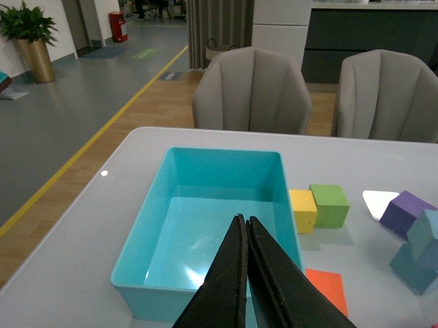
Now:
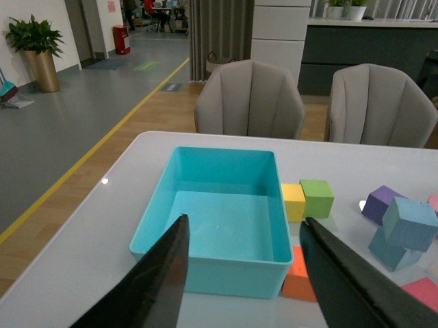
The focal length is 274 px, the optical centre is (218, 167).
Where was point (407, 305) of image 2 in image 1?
on the gripper
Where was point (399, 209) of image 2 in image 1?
[432, 226]
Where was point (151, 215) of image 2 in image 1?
[139, 232]
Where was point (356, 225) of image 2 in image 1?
[374, 236]
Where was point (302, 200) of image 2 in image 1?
[314, 210]
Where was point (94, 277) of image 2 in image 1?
[74, 304]
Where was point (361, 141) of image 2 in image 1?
[370, 134]
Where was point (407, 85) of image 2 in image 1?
[422, 72]
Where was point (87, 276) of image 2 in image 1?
[67, 303]
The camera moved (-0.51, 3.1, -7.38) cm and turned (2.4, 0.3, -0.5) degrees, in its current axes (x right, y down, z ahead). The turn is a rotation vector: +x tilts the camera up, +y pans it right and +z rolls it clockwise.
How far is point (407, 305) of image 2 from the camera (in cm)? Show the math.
Same point in image 1: it moves with the camera, so can't triangulate
Depth by eye ≈ 6.0 cm
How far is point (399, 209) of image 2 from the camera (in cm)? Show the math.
Same point in image 1: (432, 226)
Lens distortion: small
Without the rotation = (432, 226) rotated by (-2.4, -0.3, 0.5) degrees = (431, 240)
Shift in x = 431 − 399 = 32 px
Pixels from centre = 431 − 218 = 213 px
Depth = (focal length × move right − pixels from centre × move ahead) ÷ shift = (274 × (-0.51) − 213 × (-7.38)) ÷ 32 = (-139.74 − (-1571.94)) ÷ 32 = 1432.2 ÷ 32 = 44.8 cm
